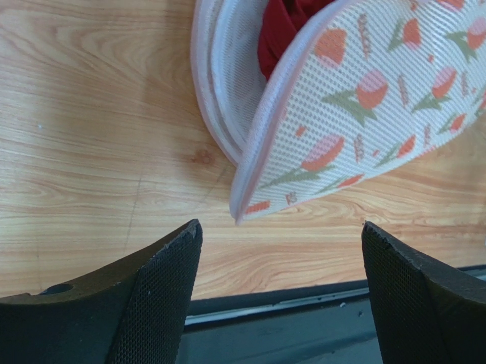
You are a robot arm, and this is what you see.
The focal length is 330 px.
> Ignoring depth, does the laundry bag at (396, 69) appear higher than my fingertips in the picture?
yes
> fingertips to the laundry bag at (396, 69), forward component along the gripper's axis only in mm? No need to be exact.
99 mm
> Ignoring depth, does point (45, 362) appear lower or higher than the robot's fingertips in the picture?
lower
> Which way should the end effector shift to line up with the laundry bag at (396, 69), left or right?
right
